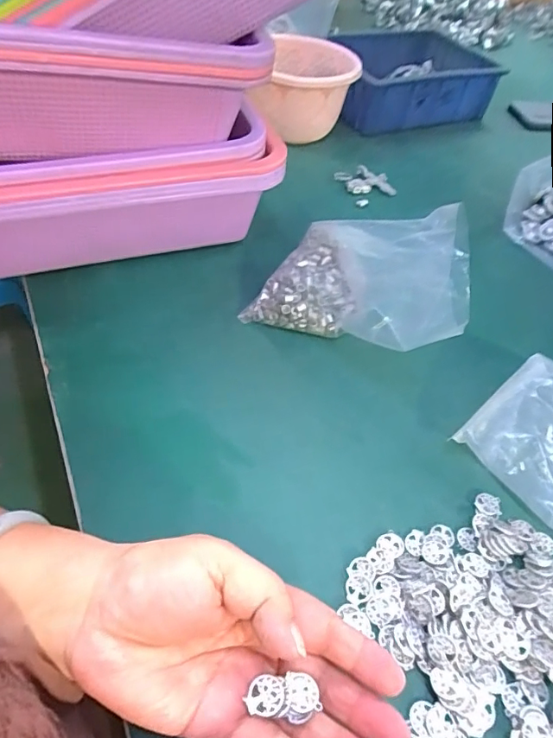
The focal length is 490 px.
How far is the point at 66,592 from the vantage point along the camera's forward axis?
20.5 cm

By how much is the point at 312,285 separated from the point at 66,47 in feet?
0.749

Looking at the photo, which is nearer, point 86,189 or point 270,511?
point 270,511

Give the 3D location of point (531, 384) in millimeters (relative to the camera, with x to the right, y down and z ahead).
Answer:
(181, 11, 348)

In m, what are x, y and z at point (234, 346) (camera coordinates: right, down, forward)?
(-0.034, -0.018, 0.399)

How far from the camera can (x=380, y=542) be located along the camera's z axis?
11.69 inches

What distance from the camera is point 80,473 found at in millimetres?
318

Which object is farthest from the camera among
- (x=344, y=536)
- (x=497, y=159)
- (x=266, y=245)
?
(x=497, y=159)

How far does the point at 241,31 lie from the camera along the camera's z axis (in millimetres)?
365

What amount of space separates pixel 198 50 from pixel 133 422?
251mm

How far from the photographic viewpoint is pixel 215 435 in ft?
1.130

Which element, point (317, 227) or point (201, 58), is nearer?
point (201, 58)

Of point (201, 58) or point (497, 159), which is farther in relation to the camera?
point (497, 159)

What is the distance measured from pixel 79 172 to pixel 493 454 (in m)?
0.356

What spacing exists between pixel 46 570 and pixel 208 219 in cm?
31.0

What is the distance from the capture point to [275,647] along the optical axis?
0.641 ft

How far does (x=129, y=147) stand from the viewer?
371mm

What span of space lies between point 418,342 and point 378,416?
6.3cm

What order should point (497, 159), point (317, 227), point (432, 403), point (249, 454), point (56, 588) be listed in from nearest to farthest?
point (56, 588) → point (249, 454) → point (432, 403) → point (317, 227) → point (497, 159)

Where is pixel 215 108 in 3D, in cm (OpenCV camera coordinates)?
(-4.6, -19.6, 36.9)

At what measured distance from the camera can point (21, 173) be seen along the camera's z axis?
34.7 centimetres

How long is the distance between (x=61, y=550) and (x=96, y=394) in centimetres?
15.6

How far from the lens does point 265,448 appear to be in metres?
0.341
